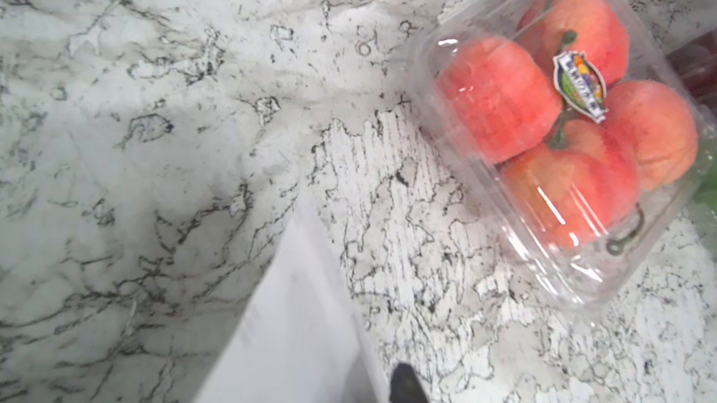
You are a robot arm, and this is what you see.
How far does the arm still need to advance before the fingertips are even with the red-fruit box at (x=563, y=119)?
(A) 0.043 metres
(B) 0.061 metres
B
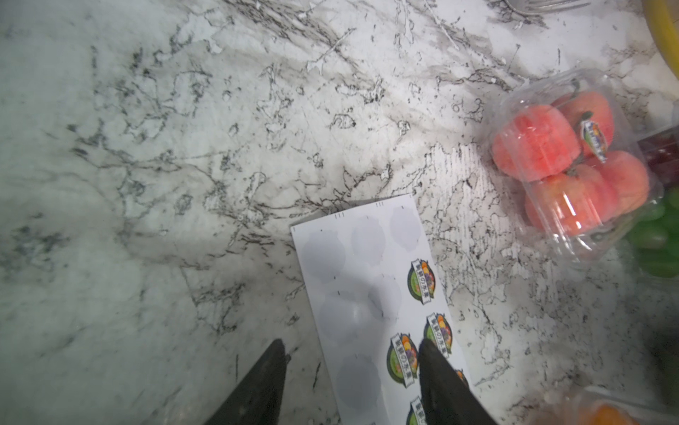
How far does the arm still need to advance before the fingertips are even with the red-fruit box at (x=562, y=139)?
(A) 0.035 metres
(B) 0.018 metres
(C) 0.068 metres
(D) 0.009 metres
C
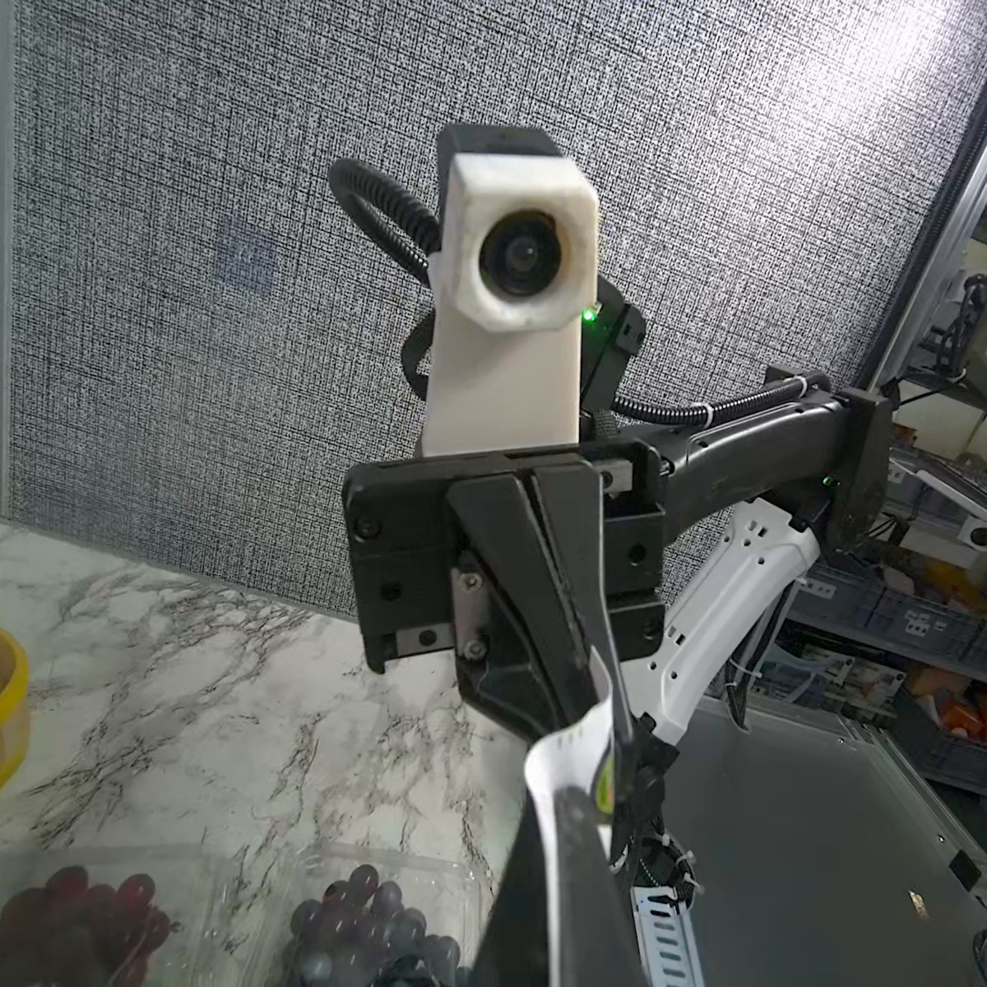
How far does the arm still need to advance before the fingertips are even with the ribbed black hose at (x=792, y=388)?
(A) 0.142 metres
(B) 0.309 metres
B
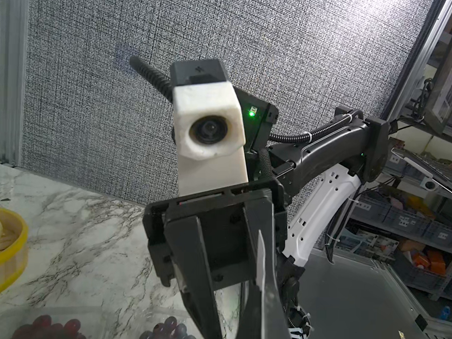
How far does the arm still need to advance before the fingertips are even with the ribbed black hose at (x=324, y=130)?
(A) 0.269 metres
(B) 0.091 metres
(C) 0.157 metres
A
